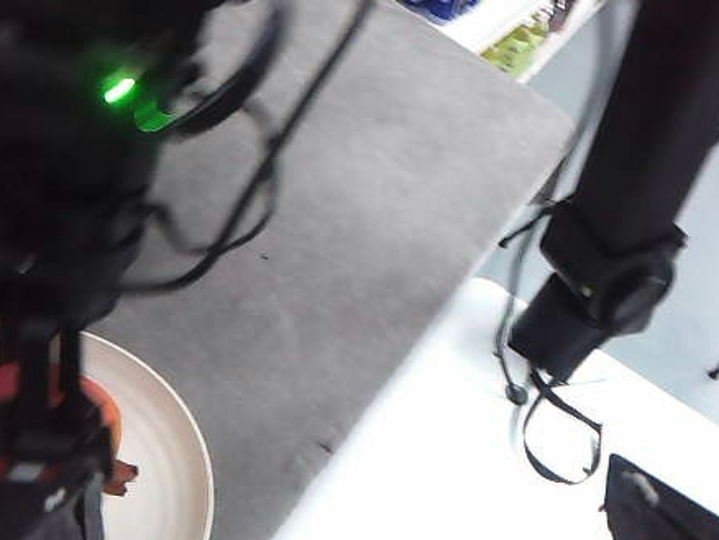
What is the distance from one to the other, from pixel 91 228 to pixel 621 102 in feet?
0.975

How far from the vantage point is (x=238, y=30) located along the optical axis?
2.512ft

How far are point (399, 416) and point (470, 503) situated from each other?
0.072 meters

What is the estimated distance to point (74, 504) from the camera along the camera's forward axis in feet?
0.350

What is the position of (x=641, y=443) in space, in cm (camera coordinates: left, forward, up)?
(-21.2, 56.1, -13.1)

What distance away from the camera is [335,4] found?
89.5 centimetres

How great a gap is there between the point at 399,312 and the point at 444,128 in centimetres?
29.4

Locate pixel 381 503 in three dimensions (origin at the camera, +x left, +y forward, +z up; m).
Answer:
(-0.013, 0.443, -0.140)

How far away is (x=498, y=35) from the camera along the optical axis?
1941 millimetres

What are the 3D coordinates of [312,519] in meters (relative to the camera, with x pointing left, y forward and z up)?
(0.027, 0.418, -0.142)

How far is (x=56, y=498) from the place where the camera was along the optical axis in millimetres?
106

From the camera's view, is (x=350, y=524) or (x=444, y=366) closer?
(x=350, y=524)

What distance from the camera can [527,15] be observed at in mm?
2119

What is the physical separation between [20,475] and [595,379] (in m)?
0.445

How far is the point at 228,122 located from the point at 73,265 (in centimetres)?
41.0

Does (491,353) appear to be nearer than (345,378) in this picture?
No

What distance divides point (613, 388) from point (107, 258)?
0.450 metres

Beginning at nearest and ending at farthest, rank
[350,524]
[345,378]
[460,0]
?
1. [350,524]
2. [345,378]
3. [460,0]

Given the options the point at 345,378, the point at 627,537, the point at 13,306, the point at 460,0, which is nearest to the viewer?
the point at 627,537

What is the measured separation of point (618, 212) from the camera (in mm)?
452

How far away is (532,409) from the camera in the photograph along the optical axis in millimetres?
542

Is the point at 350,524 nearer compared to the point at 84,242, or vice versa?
the point at 84,242

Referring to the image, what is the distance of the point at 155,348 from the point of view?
457 millimetres
